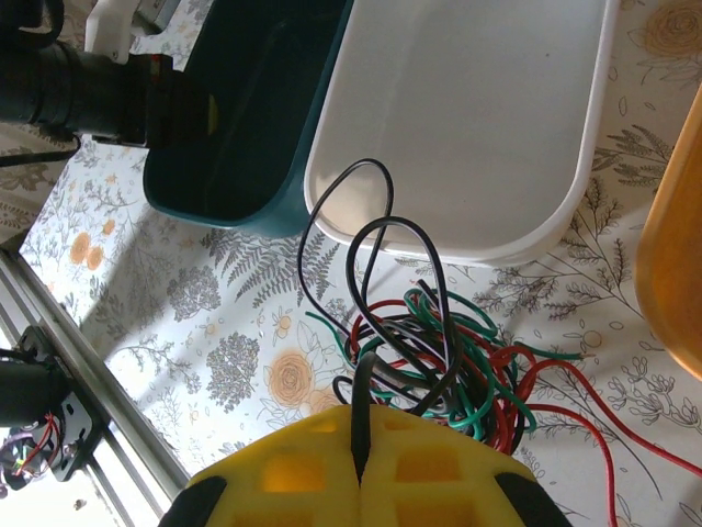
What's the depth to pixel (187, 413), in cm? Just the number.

35.9

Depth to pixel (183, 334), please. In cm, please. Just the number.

38.6

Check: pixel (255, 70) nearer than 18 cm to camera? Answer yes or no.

no

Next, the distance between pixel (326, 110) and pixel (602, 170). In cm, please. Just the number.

16.9

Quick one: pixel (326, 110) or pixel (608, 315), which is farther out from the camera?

pixel (326, 110)

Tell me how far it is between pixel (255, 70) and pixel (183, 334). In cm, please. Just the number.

26.2

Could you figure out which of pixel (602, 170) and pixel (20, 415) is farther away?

pixel (20, 415)

